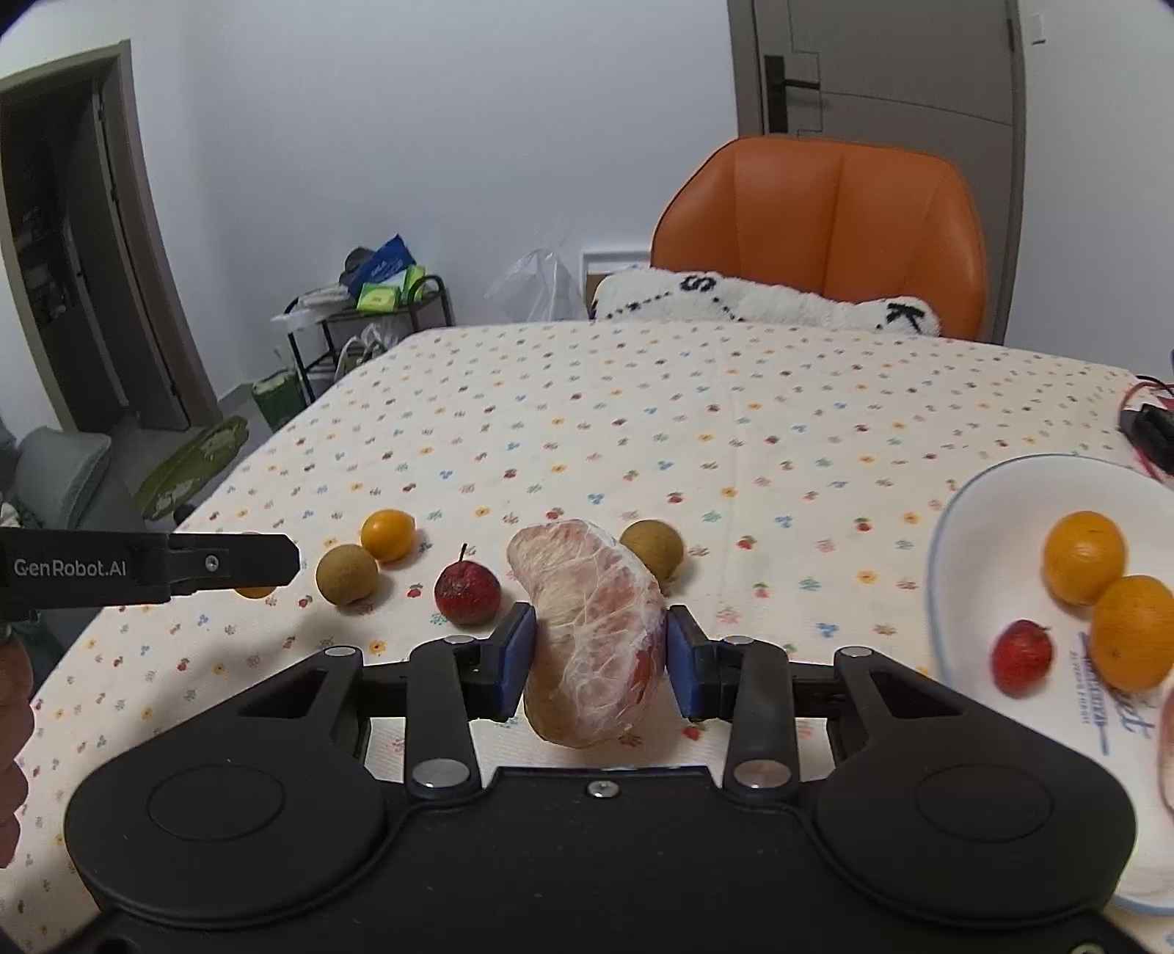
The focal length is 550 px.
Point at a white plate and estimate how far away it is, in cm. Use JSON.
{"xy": [976, 529], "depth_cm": 17.1}
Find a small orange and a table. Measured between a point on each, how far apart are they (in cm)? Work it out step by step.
Small orange: pixel (387, 534), depth: about 22.9 cm
Table: pixel (734, 412), depth: about 31.5 cm
Difference across the image: about 18.4 cm
Depth difference = 31.5 - 22.9 = 8.6 cm
Distance = sqrt(difference across the image^2 + depth difference^2) = sqrt(18.4^2 + 8.6^2) = 20.3 cm
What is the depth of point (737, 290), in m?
0.657
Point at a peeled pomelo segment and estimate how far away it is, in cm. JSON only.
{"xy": [596, 632], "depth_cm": 13.0}
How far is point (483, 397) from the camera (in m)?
0.364
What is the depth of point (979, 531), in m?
0.171
